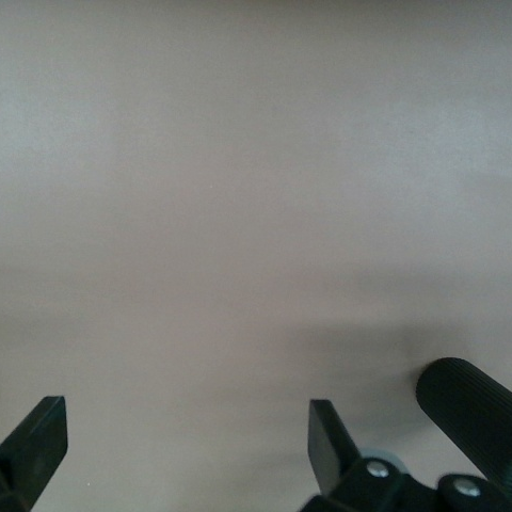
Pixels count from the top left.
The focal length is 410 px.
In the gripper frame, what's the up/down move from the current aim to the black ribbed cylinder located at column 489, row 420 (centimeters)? 16 cm down relative to the gripper axis.
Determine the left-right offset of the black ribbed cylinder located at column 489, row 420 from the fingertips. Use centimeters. Probably 32 cm to the right.
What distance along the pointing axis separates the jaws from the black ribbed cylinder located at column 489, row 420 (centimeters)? 27 cm forward.
